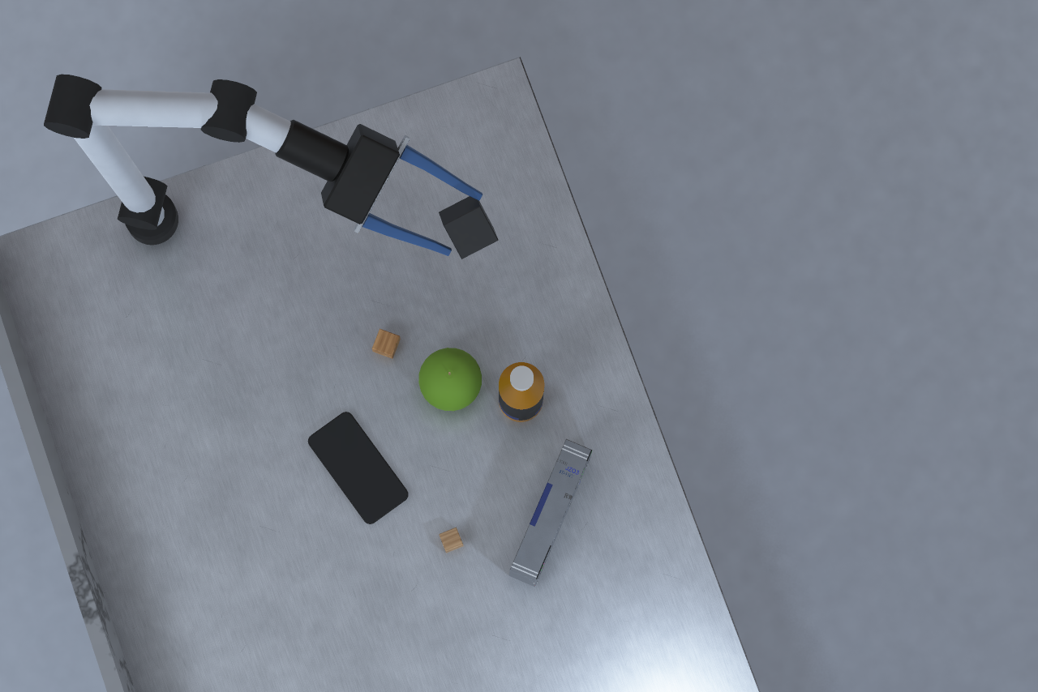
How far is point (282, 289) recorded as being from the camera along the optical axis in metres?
3.211

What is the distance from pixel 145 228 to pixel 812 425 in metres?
1.334

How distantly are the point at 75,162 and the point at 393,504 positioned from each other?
4.006 feet

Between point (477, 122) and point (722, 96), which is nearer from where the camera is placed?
point (477, 122)

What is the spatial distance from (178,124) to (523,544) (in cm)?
72.4

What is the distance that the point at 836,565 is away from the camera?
3.957m

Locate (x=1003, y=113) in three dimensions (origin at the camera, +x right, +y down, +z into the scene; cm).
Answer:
(83.5, -40.2, 410.8)

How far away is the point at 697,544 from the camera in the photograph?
3149 mm

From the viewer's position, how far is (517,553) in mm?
3064

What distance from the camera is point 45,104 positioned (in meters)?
4.098

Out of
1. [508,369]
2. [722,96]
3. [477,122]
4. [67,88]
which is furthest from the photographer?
[722,96]

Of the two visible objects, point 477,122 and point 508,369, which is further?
point 477,122

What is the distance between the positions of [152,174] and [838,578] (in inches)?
53.01

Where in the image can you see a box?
[550,513]

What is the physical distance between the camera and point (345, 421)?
3169mm

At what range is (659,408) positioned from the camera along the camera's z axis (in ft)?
13.139

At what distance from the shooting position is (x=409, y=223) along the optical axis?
3.230m

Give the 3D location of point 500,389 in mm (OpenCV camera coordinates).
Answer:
(-23, 56, 3061)
